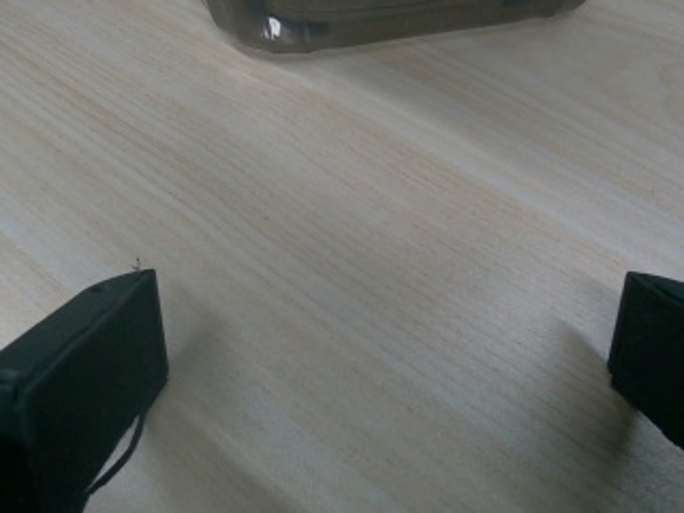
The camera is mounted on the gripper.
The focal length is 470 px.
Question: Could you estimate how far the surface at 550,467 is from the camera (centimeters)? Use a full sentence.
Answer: The z-distance from the camera to the surface at 550,467 is 9cm.

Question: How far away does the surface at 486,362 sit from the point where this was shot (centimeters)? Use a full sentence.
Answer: Relative to the camera, the surface at 486,362 sits at a depth of 10cm.

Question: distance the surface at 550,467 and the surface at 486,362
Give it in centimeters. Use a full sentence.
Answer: A straight line from the surface at 550,467 to the surface at 486,362 would be 2cm long.

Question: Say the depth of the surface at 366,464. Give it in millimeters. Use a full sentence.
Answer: Along the camera's viewing axis, the surface at 366,464 is 89mm out.

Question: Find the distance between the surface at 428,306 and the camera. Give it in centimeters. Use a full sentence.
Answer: The estimated depth of the surface at 428,306 from the camera is 10cm.

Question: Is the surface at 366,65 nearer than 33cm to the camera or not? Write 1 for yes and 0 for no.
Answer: 1

